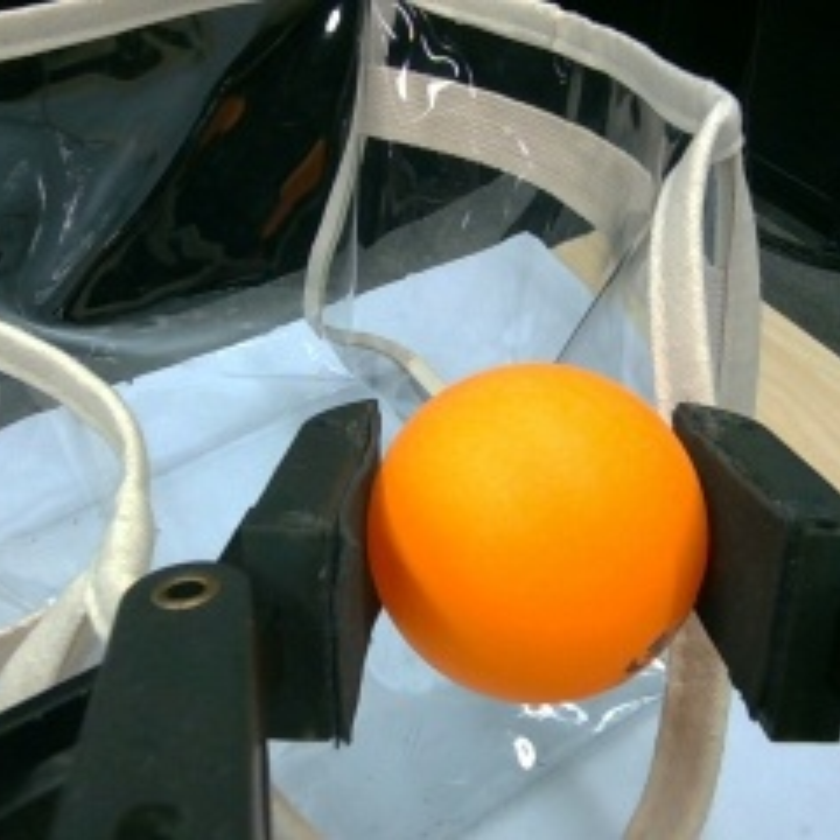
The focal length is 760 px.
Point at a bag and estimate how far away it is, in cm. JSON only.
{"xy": [124, 229], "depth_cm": 26.0}
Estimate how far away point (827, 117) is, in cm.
133.0
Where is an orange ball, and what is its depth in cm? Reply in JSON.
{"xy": [533, 509], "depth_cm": 8.0}
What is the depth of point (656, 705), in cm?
27.3
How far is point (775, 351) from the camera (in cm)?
42.5
